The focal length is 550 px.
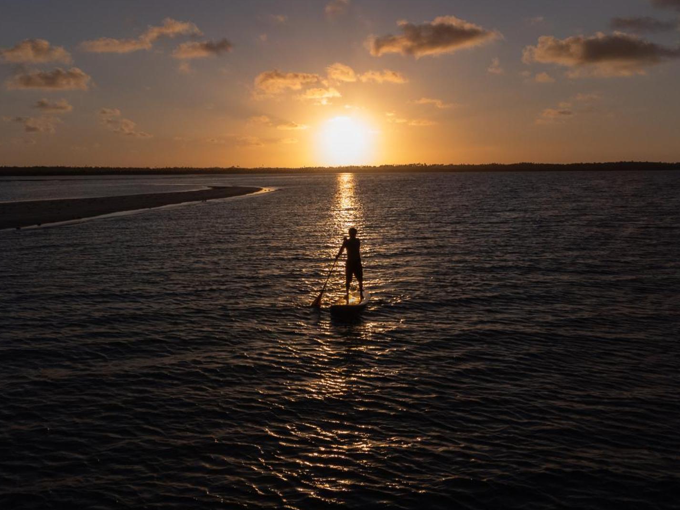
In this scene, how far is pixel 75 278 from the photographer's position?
28.8 meters

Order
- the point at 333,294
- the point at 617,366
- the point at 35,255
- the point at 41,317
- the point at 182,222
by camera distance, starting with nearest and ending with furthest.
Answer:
the point at 617,366 < the point at 41,317 < the point at 333,294 < the point at 35,255 < the point at 182,222

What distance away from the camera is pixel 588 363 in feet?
56.7

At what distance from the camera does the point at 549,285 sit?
95.1 feet

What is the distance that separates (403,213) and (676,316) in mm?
55611

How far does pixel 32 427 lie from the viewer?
12108 mm

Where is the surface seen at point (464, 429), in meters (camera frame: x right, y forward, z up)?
(2.78, 12.53, -3.91)

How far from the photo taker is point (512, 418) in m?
13.2

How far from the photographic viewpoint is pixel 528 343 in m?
19.1

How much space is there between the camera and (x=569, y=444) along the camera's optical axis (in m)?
12.0

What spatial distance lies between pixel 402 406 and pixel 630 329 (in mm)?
12018

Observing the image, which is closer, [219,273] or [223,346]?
[223,346]

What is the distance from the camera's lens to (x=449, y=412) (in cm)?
1340

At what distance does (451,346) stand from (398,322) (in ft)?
11.5

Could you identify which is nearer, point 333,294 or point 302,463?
point 302,463

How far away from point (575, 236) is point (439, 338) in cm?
3487

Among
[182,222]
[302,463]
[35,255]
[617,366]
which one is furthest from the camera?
[182,222]

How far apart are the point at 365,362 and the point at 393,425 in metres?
4.47

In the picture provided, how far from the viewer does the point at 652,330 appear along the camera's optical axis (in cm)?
2119

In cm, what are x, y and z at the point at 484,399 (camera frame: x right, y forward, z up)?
(365, 1426, -368)

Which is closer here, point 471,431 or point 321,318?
point 471,431

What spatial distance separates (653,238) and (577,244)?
858 cm

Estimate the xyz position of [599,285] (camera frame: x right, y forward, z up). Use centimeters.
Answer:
(1336, 2925, -155)
